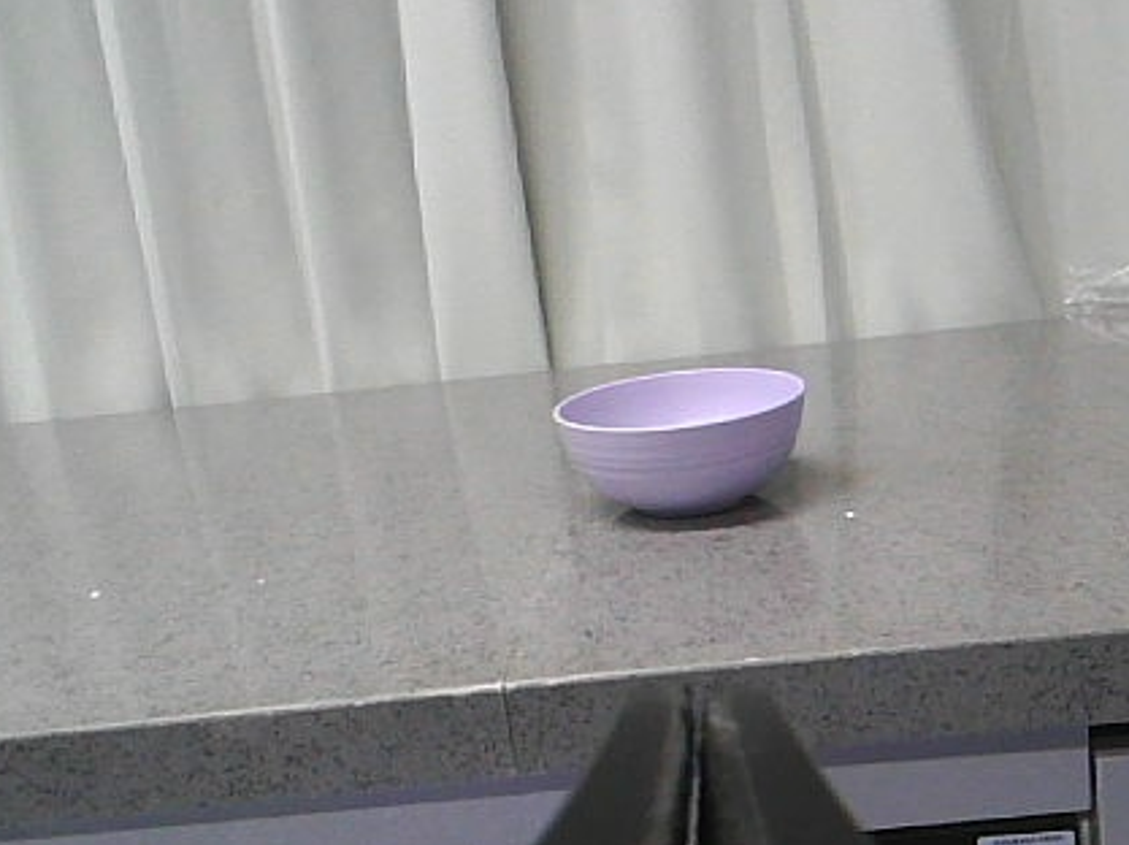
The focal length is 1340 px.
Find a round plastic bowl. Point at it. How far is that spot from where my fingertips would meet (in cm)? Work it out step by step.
Where the fingertips would meet: pixel (700, 784), depth ≈ 12.0 cm
Round plastic bowl: pixel (675, 440), depth ≈ 65.0 cm
Forward = object depth − fingertip depth = 65.0 − 12.0 = 53.0 cm
Right of the fingertips ≈ -1.2 cm
Down from the fingertips ≈ -3.5 cm
Straight-line distance = √(forward² + right² + down²) = √(53.0² + (-1.2)² + (-3.5)²) = 53.1 cm
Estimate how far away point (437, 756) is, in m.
0.526
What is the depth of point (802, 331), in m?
1.141
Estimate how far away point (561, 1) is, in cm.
110.1
